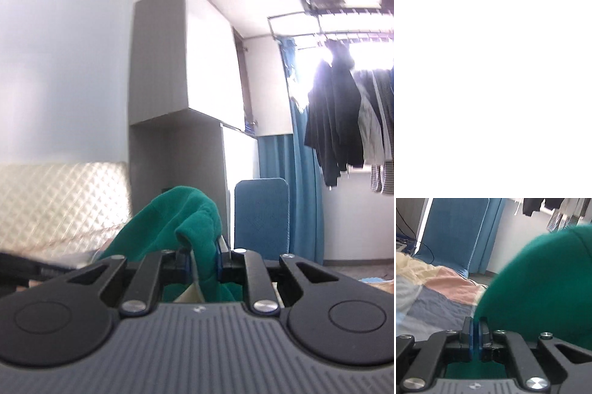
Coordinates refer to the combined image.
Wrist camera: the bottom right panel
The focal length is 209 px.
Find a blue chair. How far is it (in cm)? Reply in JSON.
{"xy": [454, 229], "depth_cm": 140.0}
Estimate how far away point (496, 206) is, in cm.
215.7
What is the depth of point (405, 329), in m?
0.53
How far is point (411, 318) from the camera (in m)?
0.58
